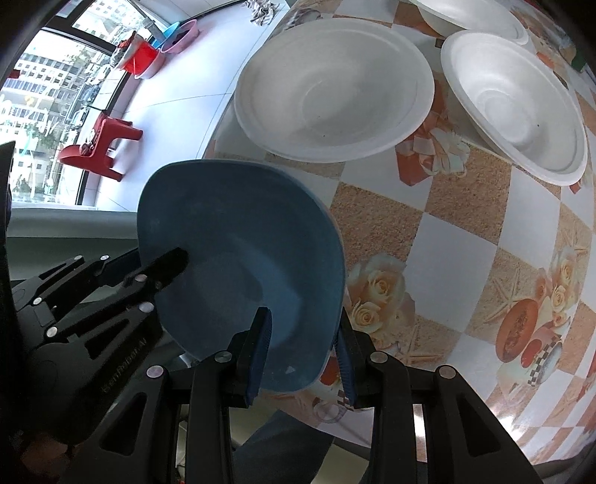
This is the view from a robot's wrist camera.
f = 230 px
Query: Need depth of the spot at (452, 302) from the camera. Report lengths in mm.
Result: 167 mm
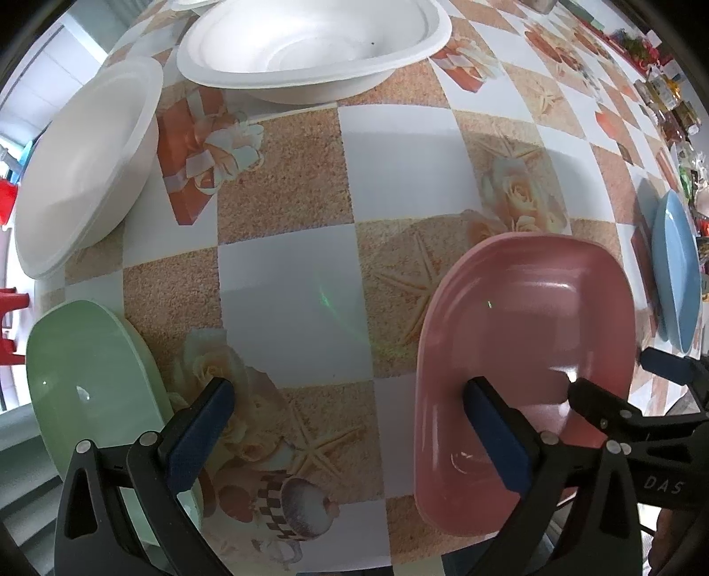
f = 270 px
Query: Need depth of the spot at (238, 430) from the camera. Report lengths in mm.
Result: 114 mm
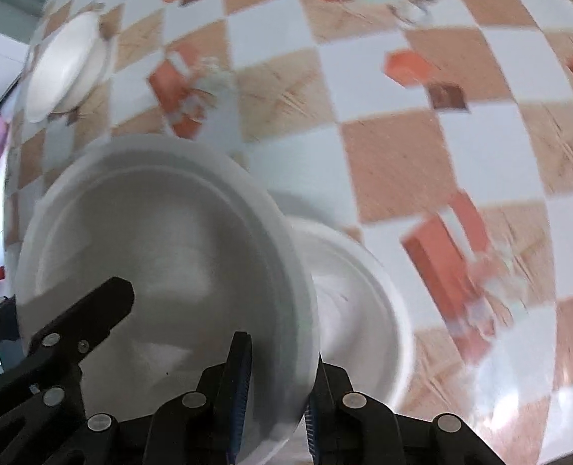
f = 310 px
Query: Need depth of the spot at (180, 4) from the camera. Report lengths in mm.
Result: 269 mm
